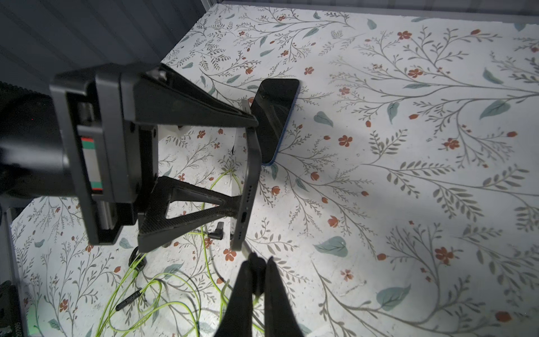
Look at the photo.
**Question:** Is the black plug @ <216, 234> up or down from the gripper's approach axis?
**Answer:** For pointing at the black plug @ <216, 234>, the required vertical shift in the gripper's frame is down.

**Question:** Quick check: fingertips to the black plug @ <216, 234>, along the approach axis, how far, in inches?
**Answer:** 4.6 inches.

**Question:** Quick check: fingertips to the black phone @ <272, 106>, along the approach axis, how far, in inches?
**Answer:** 9.6 inches.

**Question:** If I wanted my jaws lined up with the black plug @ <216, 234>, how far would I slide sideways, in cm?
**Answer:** Roughly 5.9 centimeters left for the black plug @ <216, 234>.

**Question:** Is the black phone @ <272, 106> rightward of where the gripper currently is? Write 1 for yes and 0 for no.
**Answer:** 1

